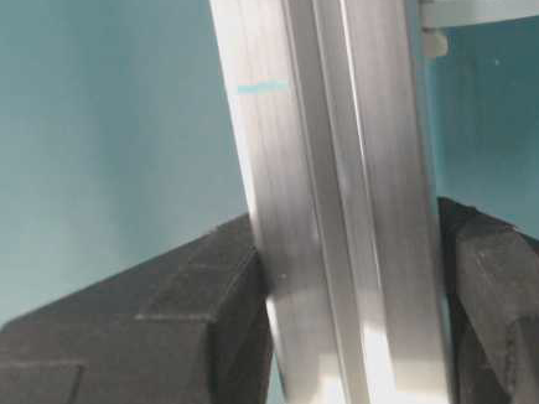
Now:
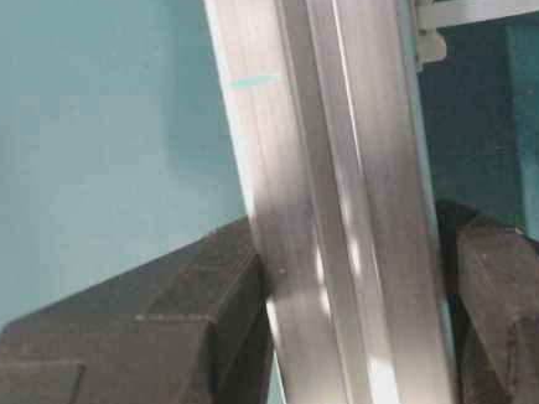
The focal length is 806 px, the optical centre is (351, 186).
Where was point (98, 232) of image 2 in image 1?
[173, 85]
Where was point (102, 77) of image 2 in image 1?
out of view
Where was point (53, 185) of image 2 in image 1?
[144, 52]
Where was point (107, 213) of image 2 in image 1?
[179, 72]
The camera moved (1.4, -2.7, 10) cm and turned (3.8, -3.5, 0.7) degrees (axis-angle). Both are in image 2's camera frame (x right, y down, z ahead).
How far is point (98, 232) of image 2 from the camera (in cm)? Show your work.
Match in image 1: (173, 85)
Lens distortion: small
Without the rotation = (173, 85) rotated by (-3.8, 3.5, -0.7) degrees = (224, 142)
Disparity in x = 224 - 98 = 126 px
Pixels from centre = 224 - 351 = -127 px
Depth = (focal length * move right - pixels from centre * move ahead) / disparity = (806 * 1.4 - (-127) * 10) / 126 = (1128.4 - (-1270)) / 126 = 2398.4 / 126 = 19.0 cm
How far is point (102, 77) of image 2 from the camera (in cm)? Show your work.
Match in image 1: out of view, so can't triangulate
Depth: about 17.8 cm
